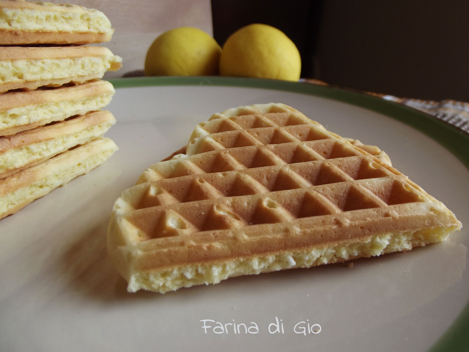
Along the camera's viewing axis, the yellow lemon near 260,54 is 43.5 cm out.
